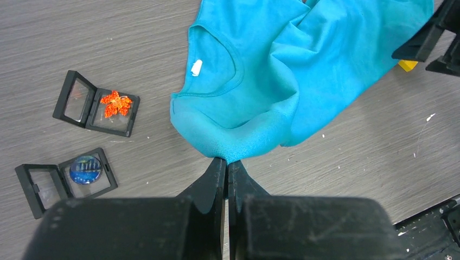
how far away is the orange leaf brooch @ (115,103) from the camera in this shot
The orange leaf brooch @ (115,103) sits about 37.0 centimeters away.
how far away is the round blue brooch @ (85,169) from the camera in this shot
The round blue brooch @ (85,169) sits about 34.8 centimeters away.
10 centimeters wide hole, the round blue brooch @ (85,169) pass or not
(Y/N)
Y
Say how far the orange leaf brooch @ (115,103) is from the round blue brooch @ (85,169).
Straight line: 10.9 centimeters.
